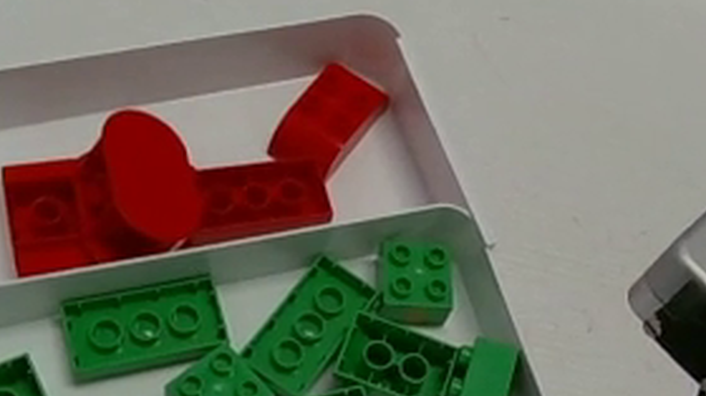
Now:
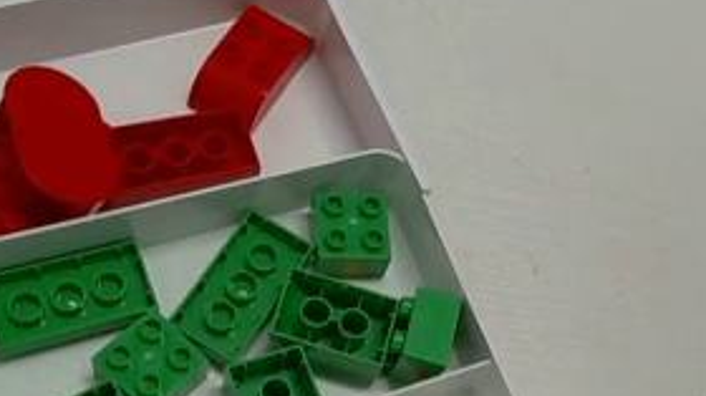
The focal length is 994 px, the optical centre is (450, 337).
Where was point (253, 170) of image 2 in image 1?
[326, 217]
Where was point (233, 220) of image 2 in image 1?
[304, 263]
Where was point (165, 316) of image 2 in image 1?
[235, 350]
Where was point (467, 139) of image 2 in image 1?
[530, 198]
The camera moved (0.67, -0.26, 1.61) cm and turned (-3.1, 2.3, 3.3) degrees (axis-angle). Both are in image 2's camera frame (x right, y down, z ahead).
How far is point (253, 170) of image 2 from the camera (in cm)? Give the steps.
Same point in image 1: (326, 217)
Lens distortion: small
Without the rotation = (326, 217) rotated by (3.1, -2.3, -3.3) degrees = (276, 170)
Disparity in x = 276 − 253 = 23 px
Pixels from centre = 276 − 450 = -174 px
Depth = (focal length × move right − pixels from centre × move ahead) / disparity = (994 × 0.67 − (-174) × 1.61) / 23 = (665.98 − (-280.14)) / 23 = 946.12 / 23 = 41.1 cm
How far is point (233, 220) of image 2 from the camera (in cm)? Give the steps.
Same point in image 1: (304, 263)
Lens distortion: small
Without the rotation = (304, 263) rotated by (3.1, -2.3, -3.3) degrees = (256, 218)
Disparity in x = 256 − 233 = 23 px
Pixels from centre = 256 − 450 = -194 px
Depth = (focal length × move right − pixels from centre × move ahead) / disparity = (994 × 0.67 − (-194) × 1.61) / 23 = (665.98 − (-312.34)) / 23 = 978.32 / 23 = 42.5 cm
